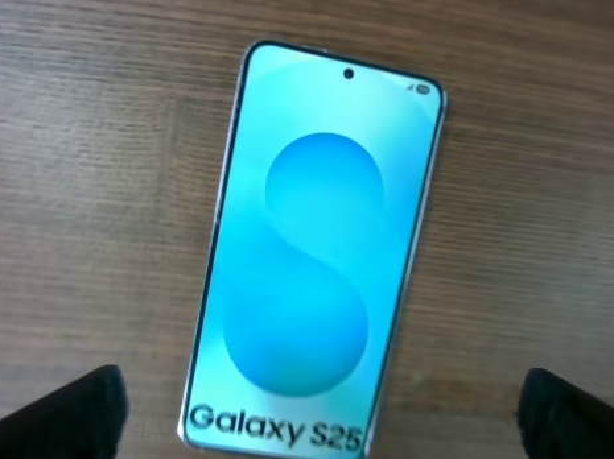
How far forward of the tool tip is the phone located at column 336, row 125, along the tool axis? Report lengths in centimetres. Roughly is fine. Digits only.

8

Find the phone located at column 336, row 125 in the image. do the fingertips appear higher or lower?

lower

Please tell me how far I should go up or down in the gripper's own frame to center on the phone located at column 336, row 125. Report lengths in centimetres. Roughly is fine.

up 4

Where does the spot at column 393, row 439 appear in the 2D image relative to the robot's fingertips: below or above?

below

